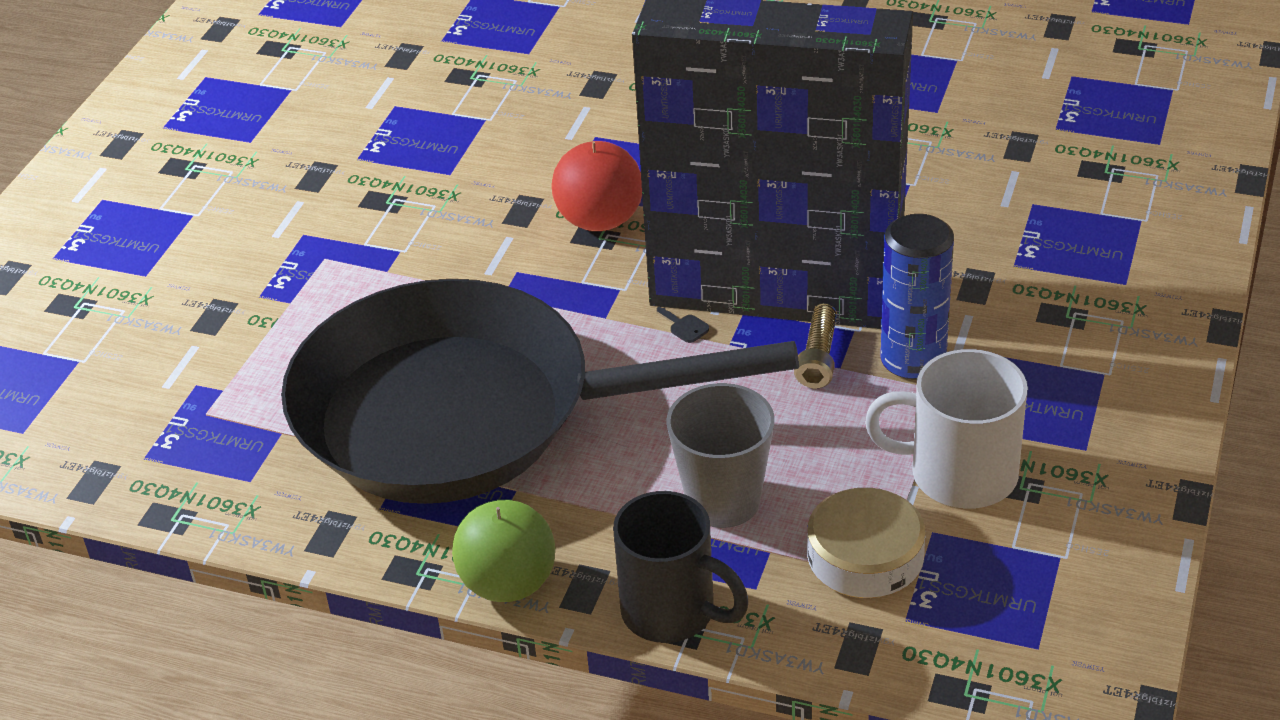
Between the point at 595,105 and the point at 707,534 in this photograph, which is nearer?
the point at 707,534

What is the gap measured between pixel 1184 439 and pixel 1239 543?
113.2 centimetres

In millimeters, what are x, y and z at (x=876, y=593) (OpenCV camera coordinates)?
(170, 167, 1458)

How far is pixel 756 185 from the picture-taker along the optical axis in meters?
1.611

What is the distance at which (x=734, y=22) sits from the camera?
154.4cm

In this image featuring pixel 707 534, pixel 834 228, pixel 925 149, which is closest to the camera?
pixel 707 534

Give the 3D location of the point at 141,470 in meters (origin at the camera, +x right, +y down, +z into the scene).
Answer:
(-0.394, 0.087, 1.606)

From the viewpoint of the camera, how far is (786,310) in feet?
5.551

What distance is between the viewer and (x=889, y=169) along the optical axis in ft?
5.161

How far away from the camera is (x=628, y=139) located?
190.2cm

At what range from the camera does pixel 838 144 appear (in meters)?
1.568

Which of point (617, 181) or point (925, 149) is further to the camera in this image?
point (925, 149)

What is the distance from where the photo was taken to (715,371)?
1.570m

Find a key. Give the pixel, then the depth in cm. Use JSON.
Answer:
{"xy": [685, 326], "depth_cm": 169.3}

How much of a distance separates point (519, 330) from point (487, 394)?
6.6 cm

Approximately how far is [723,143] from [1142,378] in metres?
0.385

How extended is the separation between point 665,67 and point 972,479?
389 millimetres

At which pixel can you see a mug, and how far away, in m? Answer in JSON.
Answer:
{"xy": [956, 445], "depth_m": 1.486}

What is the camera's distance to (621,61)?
1.999 m
